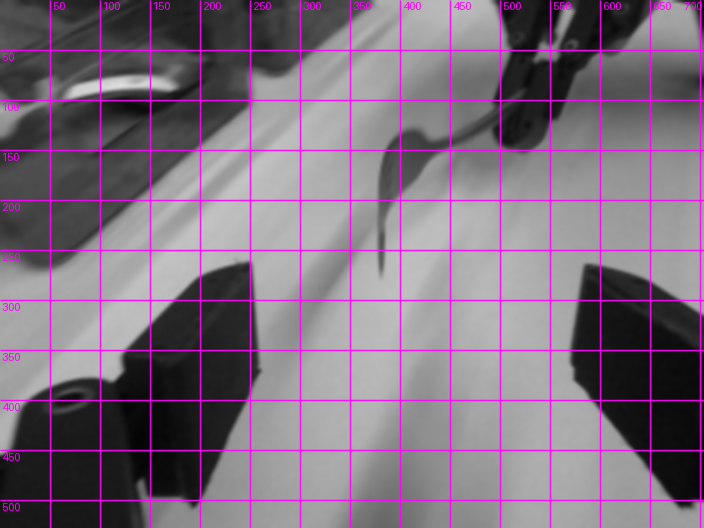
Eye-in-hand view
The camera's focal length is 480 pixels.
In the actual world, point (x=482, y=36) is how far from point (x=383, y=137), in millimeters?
160
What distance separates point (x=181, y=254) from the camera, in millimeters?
201
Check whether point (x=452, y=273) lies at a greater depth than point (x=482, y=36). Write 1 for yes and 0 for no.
0
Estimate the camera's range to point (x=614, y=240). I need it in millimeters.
217
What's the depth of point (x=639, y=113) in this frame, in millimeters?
293
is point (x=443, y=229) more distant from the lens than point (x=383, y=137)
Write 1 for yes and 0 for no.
0
